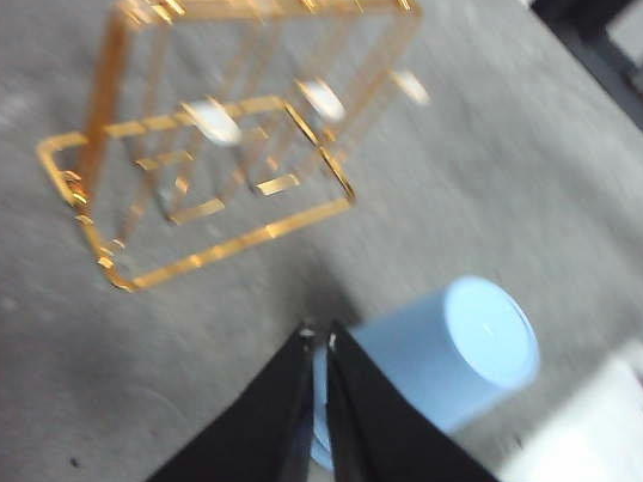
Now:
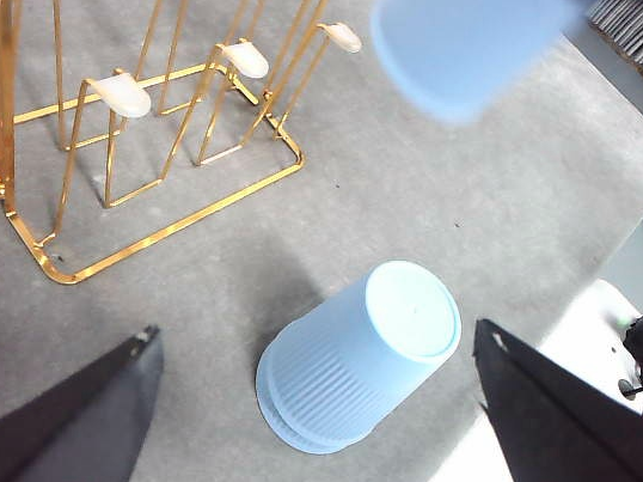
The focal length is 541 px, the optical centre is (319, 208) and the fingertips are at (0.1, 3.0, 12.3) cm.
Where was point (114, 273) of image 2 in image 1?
[169, 284]
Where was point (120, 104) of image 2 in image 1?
[210, 129]
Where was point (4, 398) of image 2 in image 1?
[57, 391]
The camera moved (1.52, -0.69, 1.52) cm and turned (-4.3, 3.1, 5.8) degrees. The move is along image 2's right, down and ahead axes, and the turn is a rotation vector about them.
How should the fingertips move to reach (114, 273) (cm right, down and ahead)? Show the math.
Match in image 1: (169, 284)
Lens distortion: small
With the camera's turn undone = (169, 284) rotated by (4.3, -3.1, -5.8) degrees = (145, 260)
Disparity in x = 145 - 114 = 31 px
Pixels from centre = 145 - 319 = -174 px
Depth = (focal length · move right - pixels from centre · move ahead) / disparity = (541 · 1.52 - (-174) · 1.52) / 31 = (822.32 - (-264.48)) / 31 = 1086.8 / 31 = 35.1 cm
Right of the camera = (x - centre x) · depth / focal length = (114 - 319) · 35.1 / 541 = -13.3 cm
Down from the camera = (y - centre y) · depth / focal length = (273 - 208) · 35.1 / 541 = 4.2 cm
From the fingertips = (right, down, depth) - fingertips = (-13.3, 4.2, 35.1) - (0.1, 3.0, 12.3) = (-13.4, 1.2, 22.8) cm
Between the fingers? no
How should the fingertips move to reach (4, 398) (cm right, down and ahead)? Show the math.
Match in image 1: (57, 391)
Lens distortion: small
With the camera's turn undone = (57, 391) rotated by (4.3, -3.1, -5.8) degrees = (45, 378)
Disparity in x = 45 - 4 = 41 px
Pixels from centre = 45 - 319 = -274 px
Depth = (focal length · move right - pixels from centre · move ahead) / disparity = (541 · 1.52 - (-274) · 1.52) / 41 = (822.32 - (-416.48)) / 41 = 1238.8 / 41 = 30.2 cm
Right of the camera = (x - centre x) · depth / focal length = (4 - 319) · 30.2 / 541 = -17.6 cm
Down from the camera = (y - centre y) · depth / focal length = (398 - 208) · 30.2 / 541 = 10.6 cm
From the fingertips = (right, down, depth) - fingertips = (-17.6, 10.6, 30.2) - (0.1, 3.0, 12.3) = (-17.7, 7.6, 17.9) cm
Between the fingers? no
